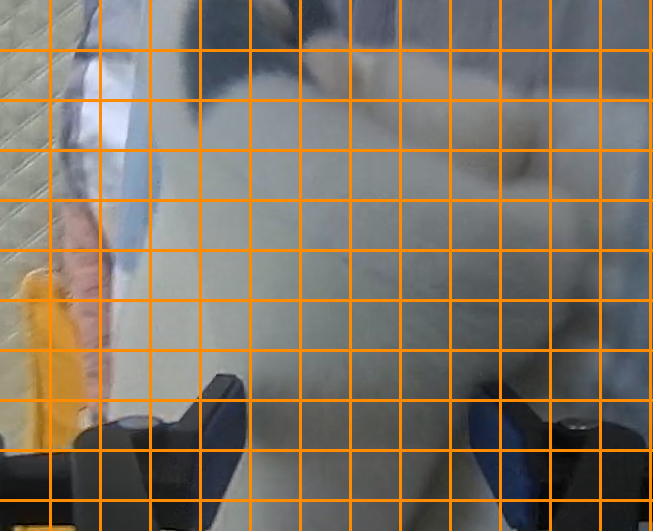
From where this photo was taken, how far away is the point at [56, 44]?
approx. 101.8 cm
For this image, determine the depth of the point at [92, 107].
approx. 76.2 cm
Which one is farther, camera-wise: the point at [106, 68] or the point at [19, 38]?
the point at [19, 38]
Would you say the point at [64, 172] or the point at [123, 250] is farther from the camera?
the point at [64, 172]
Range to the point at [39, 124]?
approx. 104.4 cm
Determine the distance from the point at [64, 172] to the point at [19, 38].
approx. 35.0 cm
